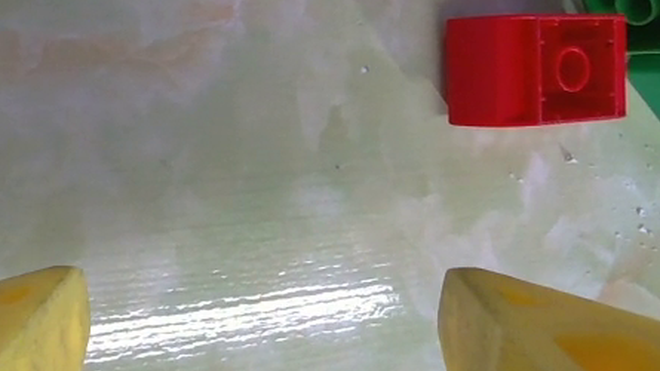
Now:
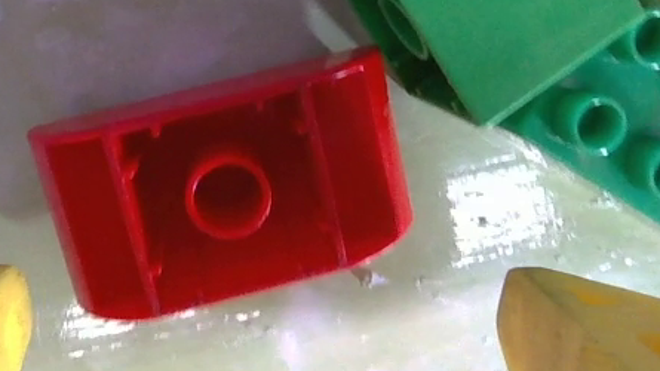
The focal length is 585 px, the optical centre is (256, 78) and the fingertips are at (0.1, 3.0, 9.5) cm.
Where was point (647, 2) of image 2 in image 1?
out of view
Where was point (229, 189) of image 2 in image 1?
[570, 65]
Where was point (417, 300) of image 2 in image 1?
[588, 177]
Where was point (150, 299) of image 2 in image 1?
[539, 111]
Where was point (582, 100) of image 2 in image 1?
out of view
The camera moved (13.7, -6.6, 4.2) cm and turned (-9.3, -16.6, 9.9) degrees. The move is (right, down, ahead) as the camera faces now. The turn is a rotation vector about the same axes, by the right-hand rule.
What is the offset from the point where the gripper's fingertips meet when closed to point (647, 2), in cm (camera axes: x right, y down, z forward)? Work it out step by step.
In image 1: out of view, so can't triangulate
Estimated depth: about 9.0 cm
Right of the camera = (x - centre x) * depth / focal length = (647 - 256) * 9.0 / 585 = 6.0 cm
Down from the camera = (y - centre y) * depth / focal length = (2 - 78) * 9.0 / 585 = -1.2 cm
Offset = (right, down, depth) - fingertips = (6.0, -1.2, 9.0) - (0.1, 3.0, 9.5) = (5.9, -4.2, -0.5) cm
Between the fingers? no
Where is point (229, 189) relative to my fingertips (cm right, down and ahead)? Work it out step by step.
In image 1: (570, 65)
Lens distortion: small
Without the rotation = (570, 65) rotated by (9.3, 16.6, -9.9) degrees = (832, -133)
Parallax in x = 832 - 229 = 603 px
Pixels from centre = 832 - 256 = 576 px
Depth = (focal length * move right - pixels from centre * move ahead) / parallax = (585 * 13.7 - 576 * 4.2) / 603 = (8014.5 - 2419.2) / 603 = 5595.3 / 603 = 9.3 cm
Right of the camera = (x - centre x) * depth / focal length = (229 - 256) * 9.3 / 585 = -0.4 cm
Down from the camera = (y - centre y) * depth / focal length = (189 - 78) * 9.3 / 585 = 1.8 cm
Offset = (right, down, depth) - fingertips = (-0.4, 1.8, 9.3) - (0.1, 3.0, 9.5) = (-0.5, -1.2, -0.2) cm
Between the fingers? maybe
